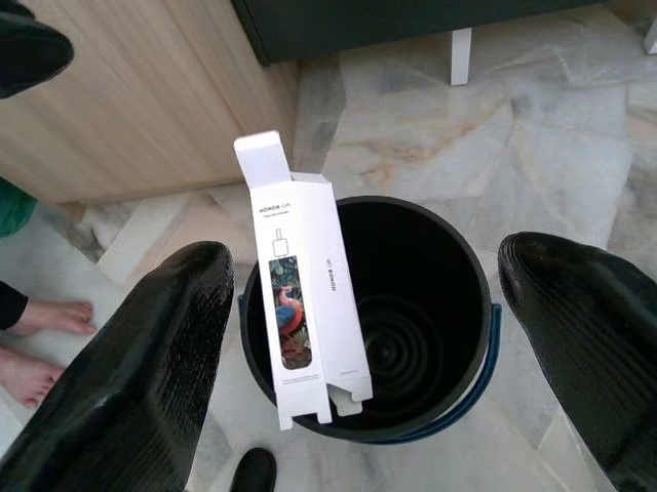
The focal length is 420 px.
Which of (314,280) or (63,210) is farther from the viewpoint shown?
(63,210)

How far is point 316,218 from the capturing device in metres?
0.533

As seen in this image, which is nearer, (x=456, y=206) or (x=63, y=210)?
(x=456, y=206)

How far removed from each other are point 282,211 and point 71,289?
2.302 ft

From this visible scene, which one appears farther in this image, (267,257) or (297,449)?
(297,449)

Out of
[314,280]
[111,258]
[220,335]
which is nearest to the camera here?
[220,335]

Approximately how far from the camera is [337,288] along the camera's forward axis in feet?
1.664

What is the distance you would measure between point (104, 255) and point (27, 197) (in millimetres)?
328

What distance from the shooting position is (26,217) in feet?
3.602

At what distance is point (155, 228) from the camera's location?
0.978 meters

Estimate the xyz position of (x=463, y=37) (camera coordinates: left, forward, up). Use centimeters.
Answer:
(-28.5, 85.0, 41.8)

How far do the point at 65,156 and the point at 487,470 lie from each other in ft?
3.058

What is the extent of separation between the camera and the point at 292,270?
1.651 ft

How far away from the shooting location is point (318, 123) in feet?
3.285

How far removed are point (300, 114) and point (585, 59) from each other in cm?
65.0

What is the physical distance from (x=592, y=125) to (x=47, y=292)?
125.4 cm

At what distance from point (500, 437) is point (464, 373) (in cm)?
28.0

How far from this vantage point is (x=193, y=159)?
0.813 metres

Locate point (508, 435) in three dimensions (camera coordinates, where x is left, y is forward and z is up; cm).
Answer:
(-28.5, 63.9, -30.2)

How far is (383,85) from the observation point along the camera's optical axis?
1.008 m

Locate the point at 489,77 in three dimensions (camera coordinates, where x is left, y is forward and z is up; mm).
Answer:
(-374, 942, 372)

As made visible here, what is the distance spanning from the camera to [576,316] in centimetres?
7.2

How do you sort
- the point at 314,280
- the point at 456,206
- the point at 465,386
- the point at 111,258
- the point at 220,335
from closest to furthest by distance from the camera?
the point at 220,335
the point at 465,386
the point at 314,280
the point at 456,206
the point at 111,258
